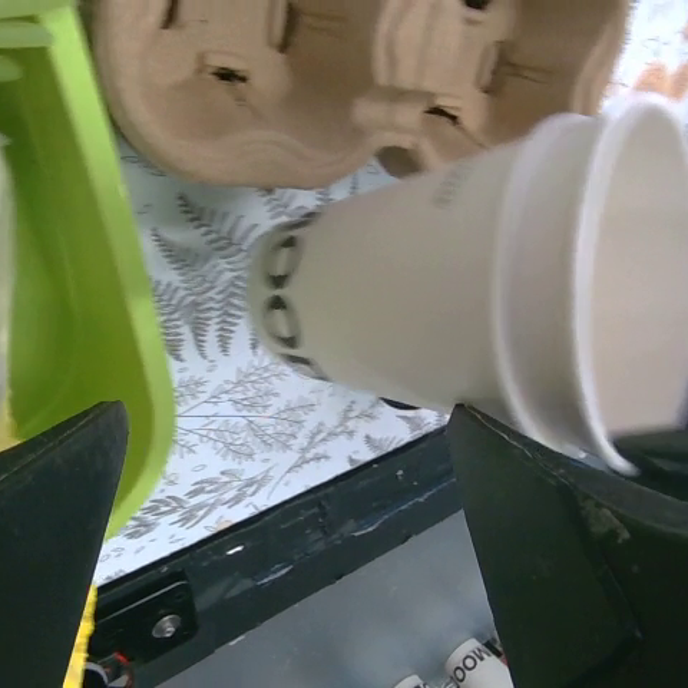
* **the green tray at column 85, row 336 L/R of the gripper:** left
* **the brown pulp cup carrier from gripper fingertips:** 12.5 cm
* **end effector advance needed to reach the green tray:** 7.0 cm
